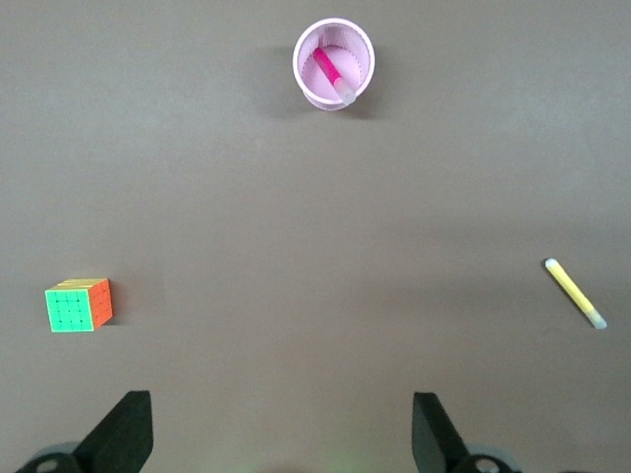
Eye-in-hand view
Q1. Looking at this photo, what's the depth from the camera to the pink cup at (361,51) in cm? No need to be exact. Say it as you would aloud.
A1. Fifty-three centimetres.

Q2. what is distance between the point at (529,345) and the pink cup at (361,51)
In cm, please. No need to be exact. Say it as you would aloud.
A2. Forty-seven centimetres.

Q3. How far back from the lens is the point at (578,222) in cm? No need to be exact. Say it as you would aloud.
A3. Sixty-one centimetres.

